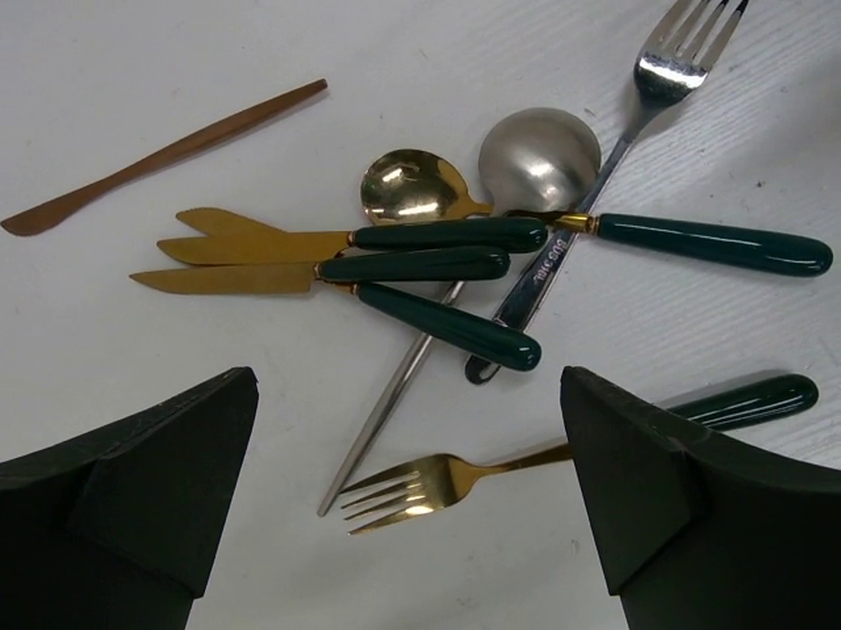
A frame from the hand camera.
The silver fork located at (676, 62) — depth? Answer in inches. 7.7 in.
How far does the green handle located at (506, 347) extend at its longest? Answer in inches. 3.2 in.
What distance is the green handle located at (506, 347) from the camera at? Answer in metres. 0.198 m.
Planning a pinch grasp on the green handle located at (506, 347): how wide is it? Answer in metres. 0.013 m.
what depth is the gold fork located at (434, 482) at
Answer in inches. 8.8 in.
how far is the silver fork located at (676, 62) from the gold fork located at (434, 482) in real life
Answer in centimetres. 19.5 cm.
